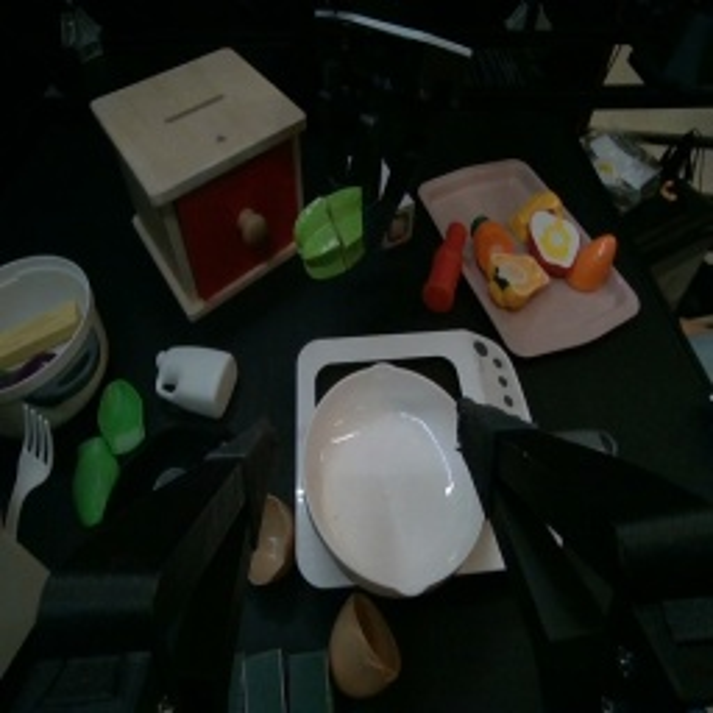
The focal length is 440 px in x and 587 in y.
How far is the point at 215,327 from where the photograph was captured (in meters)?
0.471

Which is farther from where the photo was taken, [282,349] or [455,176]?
[455,176]

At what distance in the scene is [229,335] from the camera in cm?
46.6

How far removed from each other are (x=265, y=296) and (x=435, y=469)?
0.871 feet

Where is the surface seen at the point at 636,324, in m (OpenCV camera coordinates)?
(0.309, -0.029, 0.480)

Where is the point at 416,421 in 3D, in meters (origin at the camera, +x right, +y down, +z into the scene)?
(0.044, 0.035, 0.329)

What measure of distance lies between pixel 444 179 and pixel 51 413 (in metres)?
0.490

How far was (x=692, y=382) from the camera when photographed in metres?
0.443

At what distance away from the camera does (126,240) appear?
0.541m

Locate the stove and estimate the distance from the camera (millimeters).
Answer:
(483, 360), 389 millimeters

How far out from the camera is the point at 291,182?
0.478 m

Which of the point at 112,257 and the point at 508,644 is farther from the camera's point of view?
the point at 112,257

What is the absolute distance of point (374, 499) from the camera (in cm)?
30.3

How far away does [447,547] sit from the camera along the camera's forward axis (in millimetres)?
281

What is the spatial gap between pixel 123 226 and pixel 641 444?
0.616 metres

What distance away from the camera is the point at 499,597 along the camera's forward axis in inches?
13.24

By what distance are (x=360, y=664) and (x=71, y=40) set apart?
102.9 centimetres

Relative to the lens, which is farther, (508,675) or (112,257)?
(112,257)
